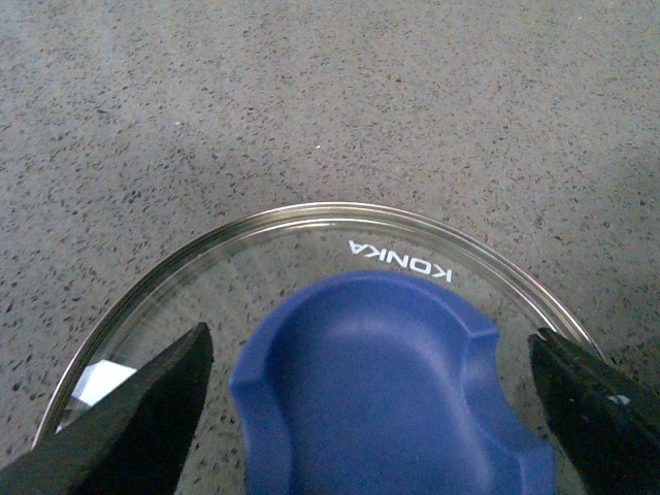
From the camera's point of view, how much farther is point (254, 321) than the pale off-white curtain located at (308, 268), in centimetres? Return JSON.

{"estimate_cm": null}

How far off is point (636, 212) from point (88, 284), in centimetres? Return JSON.

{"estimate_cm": 22.1}

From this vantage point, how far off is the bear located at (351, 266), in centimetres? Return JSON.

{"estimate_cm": null}

Point to the blue knob. Return JSON.

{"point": [382, 392]}

